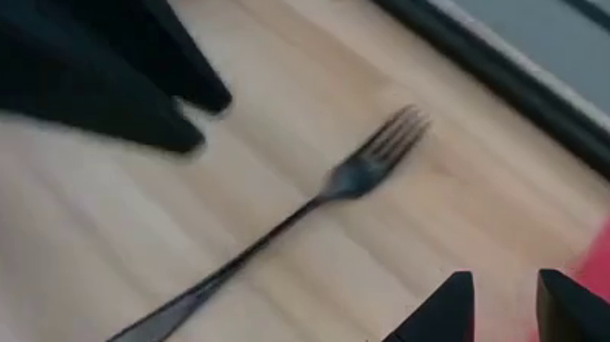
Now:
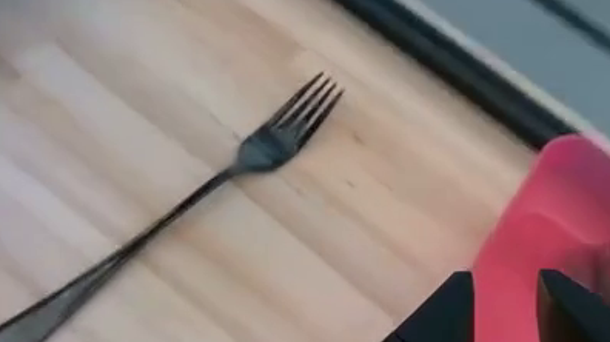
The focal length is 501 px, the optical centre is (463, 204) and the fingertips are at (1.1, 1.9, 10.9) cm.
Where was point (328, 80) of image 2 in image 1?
[415, 113]
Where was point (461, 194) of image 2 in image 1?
[541, 230]
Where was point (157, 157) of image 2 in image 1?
[258, 183]
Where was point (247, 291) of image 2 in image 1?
[332, 312]
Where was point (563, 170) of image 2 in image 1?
out of view
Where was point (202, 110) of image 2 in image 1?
[298, 140]
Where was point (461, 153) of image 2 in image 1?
[542, 188]
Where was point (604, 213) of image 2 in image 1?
out of view
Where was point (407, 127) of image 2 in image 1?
[489, 160]
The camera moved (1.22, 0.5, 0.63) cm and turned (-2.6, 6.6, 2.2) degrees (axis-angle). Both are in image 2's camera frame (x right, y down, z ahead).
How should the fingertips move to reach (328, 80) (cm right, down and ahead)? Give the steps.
Match in image 1: (415, 113)
Lens distortion: small
Without the rotation = (415, 113) rotated by (2.6, -6.6, -2.2) degrees = (351, 90)
Disparity in x = 351 - 328 = 23 px
Pixels from centre = 351 - 463 = -112 px
Depth = (focal length × move right - pixels from centre × move ahead) / disparity = (501 × 1.22 - (-112) × 0.63) / 23 = (611.22 - (-70.56)) / 23 = 681.78 / 23 = 29.6 cm
Right of the camera = (x - centre x) × depth / focal length = (328 - 463) × 29.6 / 501 = -8.0 cm
Down from the camera = (y - centre y) × depth / focal length = (80 - 204) × 29.6 / 501 = -7.3 cm
From the fingertips = (right, down, depth) - fingertips = (-8.0, -7.3, 29.6) - (1.1, 1.9, 10.9) = (-9.1, -9.2, 18.7) cm
If I closed now, would that point be between the fingertips? no
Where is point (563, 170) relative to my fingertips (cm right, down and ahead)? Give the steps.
Match in image 1: out of view, so can't triangulate
Estimated depth ≈ 26.2 cm
Right of the camera = (x - centre x) × depth / focal length = (563 - 463) × 26.2 / 501 = 5.2 cm
Down from the camera = (y - centre y) × depth / focal length = (170 - 204) × 26.2 / 501 = -1.8 cm
From the fingertips = (right, down, depth) - fingertips = (5.2, -1.8, 26.2) - (1.1, 1.9, 10.9) = (4.1, -3.7, 15.3) cm
If I closed now, would that point be between the fingertips? no
